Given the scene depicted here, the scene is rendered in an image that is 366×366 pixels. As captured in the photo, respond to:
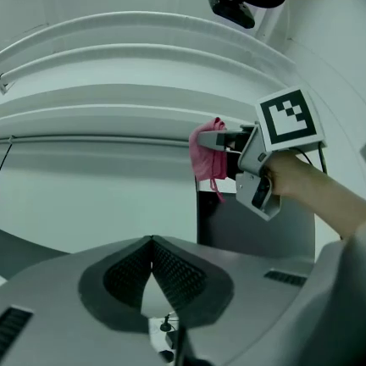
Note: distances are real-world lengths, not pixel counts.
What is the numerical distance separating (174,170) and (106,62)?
0.864 meters

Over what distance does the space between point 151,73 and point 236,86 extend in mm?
633

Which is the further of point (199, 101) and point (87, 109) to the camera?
point (199, 101)

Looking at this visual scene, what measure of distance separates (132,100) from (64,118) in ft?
1.717

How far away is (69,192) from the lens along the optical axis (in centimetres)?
62.2

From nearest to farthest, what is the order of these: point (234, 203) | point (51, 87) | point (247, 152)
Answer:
1. point (247, 152)
2. point (234, 203)
3. point (51, 87)

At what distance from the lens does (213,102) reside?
896 millimetres

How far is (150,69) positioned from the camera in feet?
2.052

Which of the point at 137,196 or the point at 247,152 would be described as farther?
the point at 137,196

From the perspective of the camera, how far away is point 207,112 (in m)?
0.952

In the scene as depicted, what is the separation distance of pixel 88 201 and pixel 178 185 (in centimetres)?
59.7

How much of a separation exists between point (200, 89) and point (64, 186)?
1.187 m

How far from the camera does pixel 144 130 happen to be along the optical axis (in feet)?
2.752

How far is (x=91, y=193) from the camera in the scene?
672mm

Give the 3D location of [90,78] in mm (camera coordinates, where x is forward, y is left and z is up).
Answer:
(553, 591, 726)

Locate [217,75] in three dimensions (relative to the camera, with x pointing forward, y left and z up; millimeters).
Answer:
(733, -280, 730)

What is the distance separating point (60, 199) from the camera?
23.19 inches

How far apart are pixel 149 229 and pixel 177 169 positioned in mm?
437

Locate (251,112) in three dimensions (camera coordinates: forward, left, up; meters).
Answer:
(1.008, -0.619, 0.589)

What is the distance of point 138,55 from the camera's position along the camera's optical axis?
501 mm

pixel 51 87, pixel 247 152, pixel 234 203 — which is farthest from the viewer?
pixel 51 87

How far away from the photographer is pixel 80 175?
0.674m
